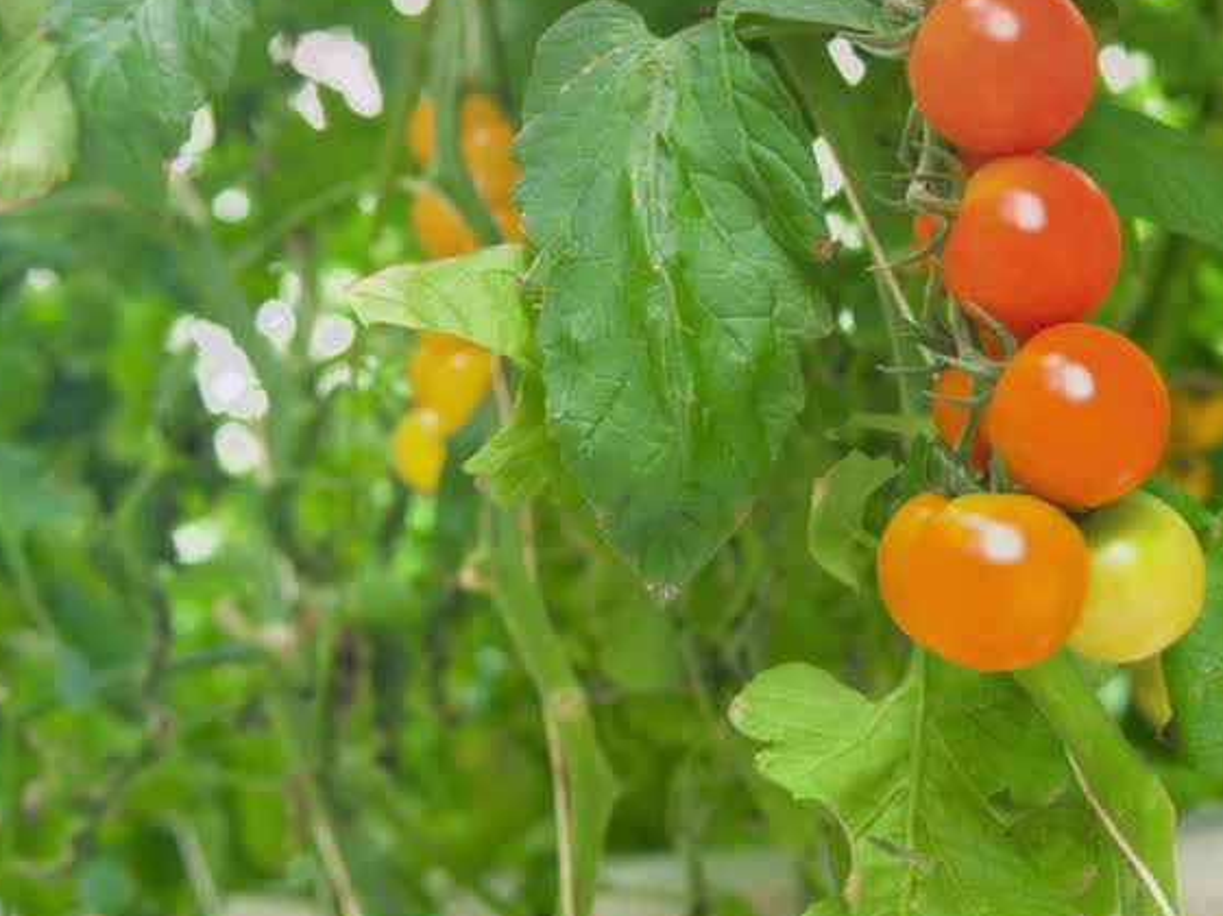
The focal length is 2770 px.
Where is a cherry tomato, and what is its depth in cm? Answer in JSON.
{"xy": [984, 576], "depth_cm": 38.1}
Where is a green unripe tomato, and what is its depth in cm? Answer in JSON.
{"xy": [1136, 583], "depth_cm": 39.8}
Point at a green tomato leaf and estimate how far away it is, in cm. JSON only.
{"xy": [666, 271], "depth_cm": 40.0}
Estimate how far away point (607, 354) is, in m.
0.397
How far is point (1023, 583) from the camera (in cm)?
38.2
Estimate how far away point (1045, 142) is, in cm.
40.6
